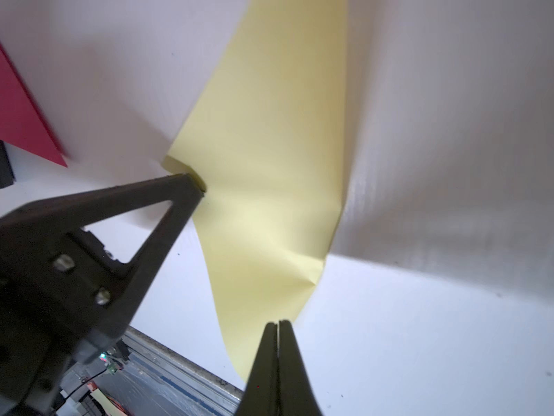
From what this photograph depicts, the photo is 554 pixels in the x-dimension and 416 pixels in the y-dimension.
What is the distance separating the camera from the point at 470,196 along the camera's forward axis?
0.078m

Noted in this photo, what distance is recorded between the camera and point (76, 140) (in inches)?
6.45

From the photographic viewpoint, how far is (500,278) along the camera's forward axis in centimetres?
8.5

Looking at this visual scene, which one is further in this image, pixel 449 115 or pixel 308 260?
pixel 308 260

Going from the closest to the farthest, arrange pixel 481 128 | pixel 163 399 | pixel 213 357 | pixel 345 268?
pixel 481 128 → pixel 345 268 → pixel 213 357 → pixel 163 399

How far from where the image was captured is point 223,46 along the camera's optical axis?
8.9 cm

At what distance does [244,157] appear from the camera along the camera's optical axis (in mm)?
106

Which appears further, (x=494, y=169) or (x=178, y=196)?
(x=178, y=196)

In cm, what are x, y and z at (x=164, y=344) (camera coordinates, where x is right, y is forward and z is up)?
(-13.7, 28.5, -15.5)

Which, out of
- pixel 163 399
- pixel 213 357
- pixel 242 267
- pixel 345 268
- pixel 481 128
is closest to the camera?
pixel 481 128

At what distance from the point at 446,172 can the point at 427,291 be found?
0.049 m

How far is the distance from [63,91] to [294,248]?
17.4 cm

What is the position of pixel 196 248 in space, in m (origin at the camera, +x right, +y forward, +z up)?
(-0.055, 0.159, -0.026)

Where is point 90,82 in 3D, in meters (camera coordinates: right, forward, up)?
(-0.107, 0.131, 0.067)

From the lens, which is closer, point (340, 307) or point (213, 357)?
point (340, 307)

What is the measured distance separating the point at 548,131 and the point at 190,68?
0.123 meters

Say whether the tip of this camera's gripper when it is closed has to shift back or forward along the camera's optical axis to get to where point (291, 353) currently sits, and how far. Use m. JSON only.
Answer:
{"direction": "back", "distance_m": 0.018}

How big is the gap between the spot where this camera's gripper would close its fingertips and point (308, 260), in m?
0.038

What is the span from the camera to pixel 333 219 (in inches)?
4.07

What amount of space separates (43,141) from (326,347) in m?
0.252

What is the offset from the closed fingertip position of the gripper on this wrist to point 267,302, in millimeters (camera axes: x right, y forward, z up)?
(-5, 54, -7)

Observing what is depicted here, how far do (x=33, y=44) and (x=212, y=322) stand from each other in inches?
8.43

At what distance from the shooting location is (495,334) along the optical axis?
9.5 cm

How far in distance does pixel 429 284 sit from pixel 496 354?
39mm

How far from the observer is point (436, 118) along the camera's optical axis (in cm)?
7.3

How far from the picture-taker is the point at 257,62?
87mm

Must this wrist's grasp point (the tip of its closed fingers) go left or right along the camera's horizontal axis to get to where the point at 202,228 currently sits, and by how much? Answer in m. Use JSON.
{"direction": "left", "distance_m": 0.046}
